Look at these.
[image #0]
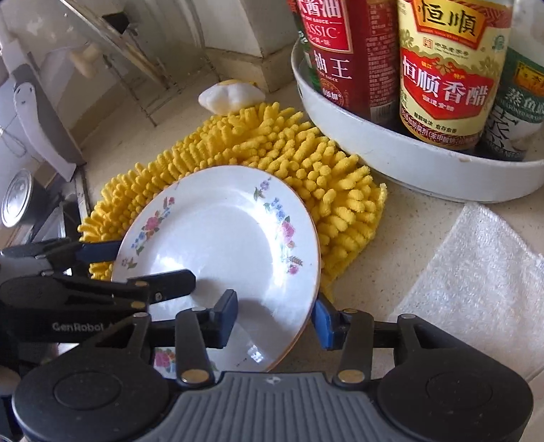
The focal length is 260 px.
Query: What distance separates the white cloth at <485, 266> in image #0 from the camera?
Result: 135 millimeters.
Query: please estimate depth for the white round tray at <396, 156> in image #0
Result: 155 millimeters.
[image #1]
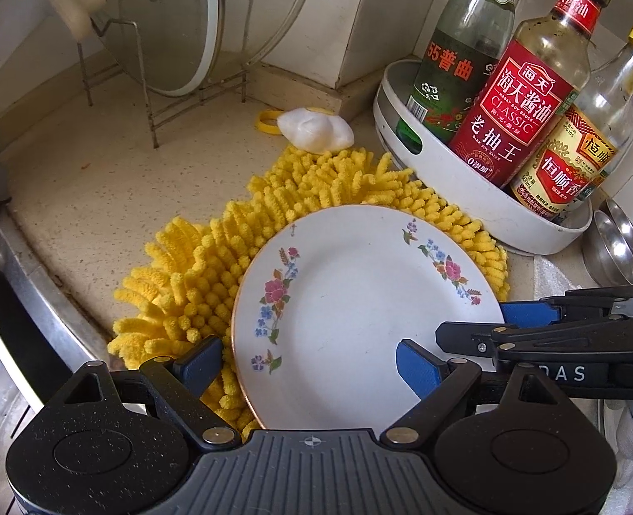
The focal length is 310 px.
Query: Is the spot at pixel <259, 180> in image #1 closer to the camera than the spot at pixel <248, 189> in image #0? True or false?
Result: False.
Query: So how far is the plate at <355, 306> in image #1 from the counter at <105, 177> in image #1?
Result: 228 millimeters.
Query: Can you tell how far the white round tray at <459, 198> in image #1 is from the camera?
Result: 237 millimeters.
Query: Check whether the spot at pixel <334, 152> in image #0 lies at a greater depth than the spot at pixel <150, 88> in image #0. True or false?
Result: False.
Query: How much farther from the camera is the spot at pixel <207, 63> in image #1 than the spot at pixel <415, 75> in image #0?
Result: 75 millimeters.
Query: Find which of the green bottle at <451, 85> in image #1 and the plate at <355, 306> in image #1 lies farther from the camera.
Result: The green bottle.
